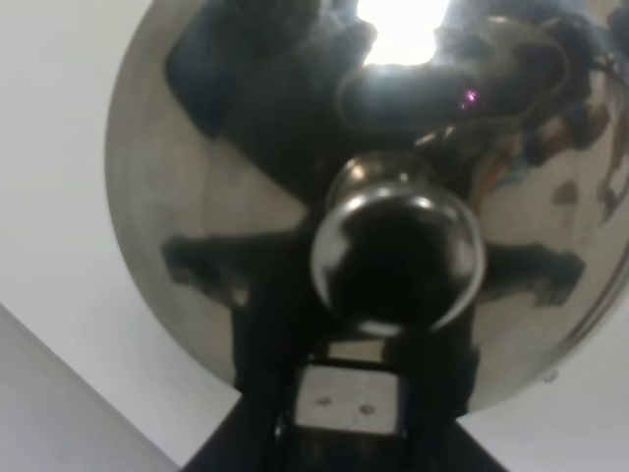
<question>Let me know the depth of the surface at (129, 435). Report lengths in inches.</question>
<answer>15 in</answer>
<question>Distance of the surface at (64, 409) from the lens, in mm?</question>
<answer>394 mm</answer>
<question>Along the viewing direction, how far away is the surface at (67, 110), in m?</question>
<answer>0.28 m</answer>
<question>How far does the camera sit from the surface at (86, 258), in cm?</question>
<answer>32 cm</answer>
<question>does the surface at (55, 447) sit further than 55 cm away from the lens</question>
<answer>No</answer>
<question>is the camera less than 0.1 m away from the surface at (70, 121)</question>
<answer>No</answer>
